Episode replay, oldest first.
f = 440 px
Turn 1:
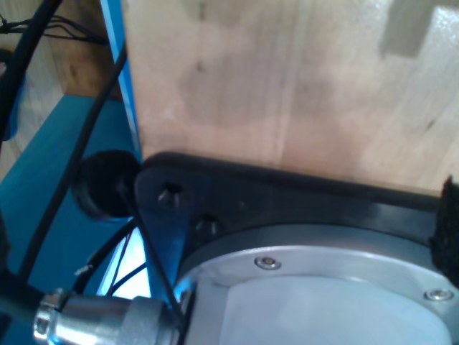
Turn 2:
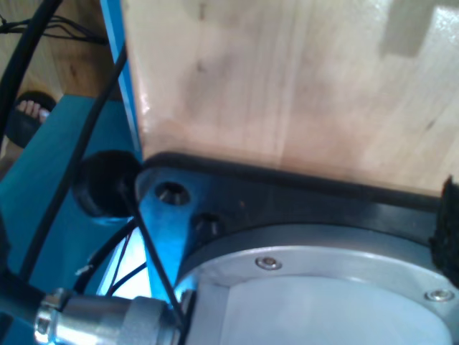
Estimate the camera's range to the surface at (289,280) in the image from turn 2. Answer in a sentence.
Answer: In camera coordinates, the surface at (289,280) in the image from turn 2 has a depth of 138 mm.
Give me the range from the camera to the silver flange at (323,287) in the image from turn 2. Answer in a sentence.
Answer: Looking through the camera, the silver flange at (323,287) in the image from turn 2 is about 133 mm away.
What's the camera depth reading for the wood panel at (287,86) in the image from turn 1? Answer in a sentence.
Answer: The wood panel at (287,86) in the image from turn 1 is at a depth of 102 mm.
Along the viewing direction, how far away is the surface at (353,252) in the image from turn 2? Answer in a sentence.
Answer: The camera is separated from the surface at (353,252) in the image from turn 2 by 128 mm.
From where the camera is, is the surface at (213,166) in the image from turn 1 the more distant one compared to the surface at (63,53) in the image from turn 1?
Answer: No.
